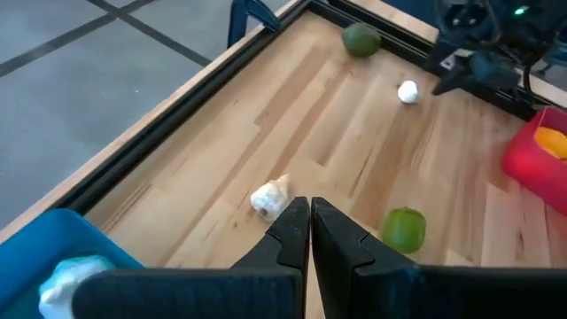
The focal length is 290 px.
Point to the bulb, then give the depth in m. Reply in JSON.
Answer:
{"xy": [269, 195], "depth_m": 0.299}

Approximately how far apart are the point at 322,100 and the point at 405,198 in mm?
187

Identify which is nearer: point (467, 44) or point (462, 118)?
point (467, 44)

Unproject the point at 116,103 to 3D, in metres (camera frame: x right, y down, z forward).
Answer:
(-0.829, -0.288, 1.398)

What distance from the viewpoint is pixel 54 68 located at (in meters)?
1.438

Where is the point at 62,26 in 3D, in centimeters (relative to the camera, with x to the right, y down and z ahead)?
(-126.8, -77.3, 161.5)

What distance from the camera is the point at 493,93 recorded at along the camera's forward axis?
1.729 feet

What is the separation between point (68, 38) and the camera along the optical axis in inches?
61.92

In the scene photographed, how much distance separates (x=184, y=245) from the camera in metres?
0.287

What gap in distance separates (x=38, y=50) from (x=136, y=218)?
5.799ft

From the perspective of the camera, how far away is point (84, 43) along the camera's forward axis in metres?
1.570

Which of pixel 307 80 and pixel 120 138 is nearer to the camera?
pixel 120 138

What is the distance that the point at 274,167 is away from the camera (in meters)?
0.360

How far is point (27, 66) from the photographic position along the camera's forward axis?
1410mm

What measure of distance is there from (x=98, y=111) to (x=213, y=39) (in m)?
0.832

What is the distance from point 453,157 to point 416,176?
87 mm

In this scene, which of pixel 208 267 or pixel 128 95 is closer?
pixel 208 267

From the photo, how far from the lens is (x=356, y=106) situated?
17.85 inches
